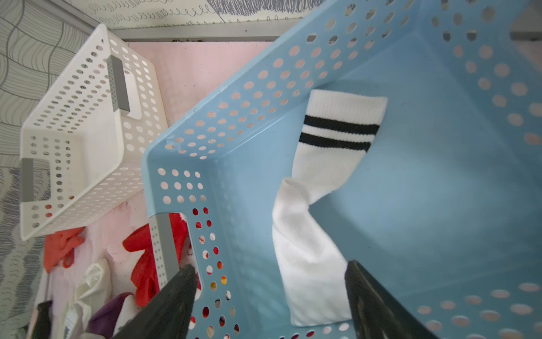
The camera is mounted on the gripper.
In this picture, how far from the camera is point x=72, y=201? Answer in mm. 251mm, roughly.
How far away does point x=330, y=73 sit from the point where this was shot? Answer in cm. I'd say 18.7cm.
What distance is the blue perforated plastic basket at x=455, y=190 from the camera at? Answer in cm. About 15.0cm from the camera.
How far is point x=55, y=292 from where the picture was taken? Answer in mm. The depth is 414mm.
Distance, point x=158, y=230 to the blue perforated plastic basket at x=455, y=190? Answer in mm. Close to 250mm.
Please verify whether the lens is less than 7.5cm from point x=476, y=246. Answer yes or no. no
